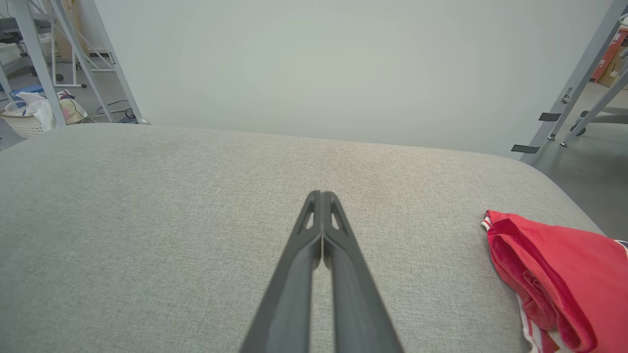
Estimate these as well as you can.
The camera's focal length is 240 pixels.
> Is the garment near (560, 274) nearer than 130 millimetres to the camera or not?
no
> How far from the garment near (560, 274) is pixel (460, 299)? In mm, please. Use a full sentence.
Between pixel (460, 299) and the garment near (560, 274), the distance is 83 millimetres.
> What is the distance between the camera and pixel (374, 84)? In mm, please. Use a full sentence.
From the look of it, pixel (374, 84) is 602 millimetres from the camera.
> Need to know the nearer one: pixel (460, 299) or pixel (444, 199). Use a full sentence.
Comparing pixel (460, 299) and pixel (444, 199), the smaller distance from the camera belongs to pixel (460, 299).
